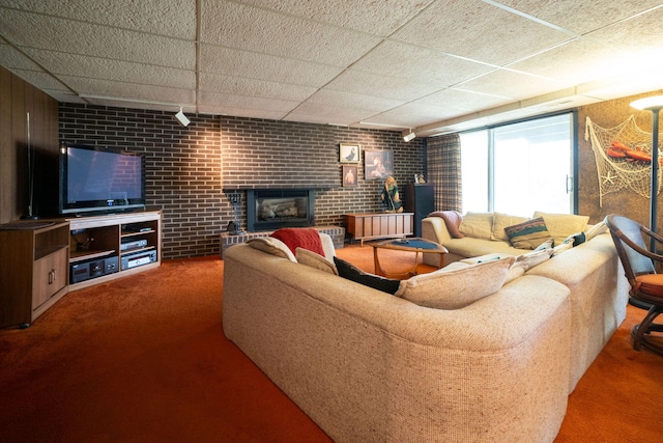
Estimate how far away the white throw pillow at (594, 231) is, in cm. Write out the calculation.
Endpoints: (581, 234), (607, 221)
Physical size ~ 24.6 cm
Size in the image = sqrt((607 - 581)**2 + (234 - 221)**2) = 29 px
Focal length ~ 330 px
Depth = focal length * physical size / size in the image = 330 * 24.6 / 29 = 279.9 cm
